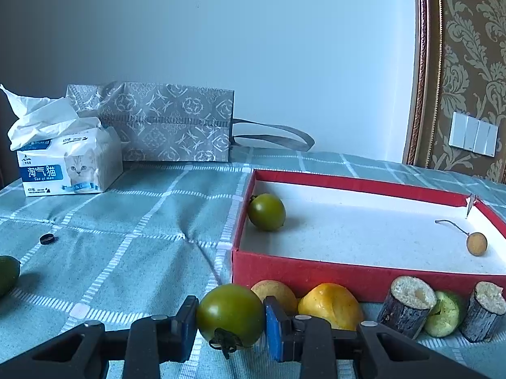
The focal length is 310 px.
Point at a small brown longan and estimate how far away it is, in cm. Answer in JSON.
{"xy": [476, 242], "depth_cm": 24.7}
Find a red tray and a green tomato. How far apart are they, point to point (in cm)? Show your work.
Red tray: pixel (356, 273), depth ~ 18.7 cm
Green tomato: pixel (230, 315), depth ~ 12.8 cm
Offset in the image plane ~ 8.3 cm
Depth offset = 18.7 - 12.8 = 5.9 cm
Distance = sqrt(offset in the image plane**2 + depth offset**2) = sqrt(8.3**2 + 5.9**2) = 10.2 cm
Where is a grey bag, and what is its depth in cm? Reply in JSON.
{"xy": [169, 122], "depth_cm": 45.6}
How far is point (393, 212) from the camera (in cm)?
33.6
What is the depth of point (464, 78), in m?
0.51
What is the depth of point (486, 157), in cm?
59.1
